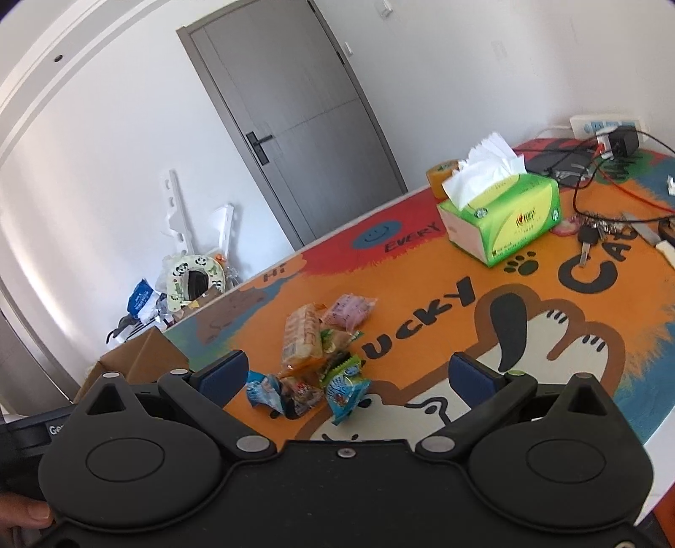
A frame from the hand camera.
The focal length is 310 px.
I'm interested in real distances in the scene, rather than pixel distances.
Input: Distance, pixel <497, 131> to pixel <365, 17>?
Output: 86.9 centimeters
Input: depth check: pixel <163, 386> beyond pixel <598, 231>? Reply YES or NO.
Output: NO
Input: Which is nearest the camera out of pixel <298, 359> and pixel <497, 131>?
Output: pixel <298, 359>
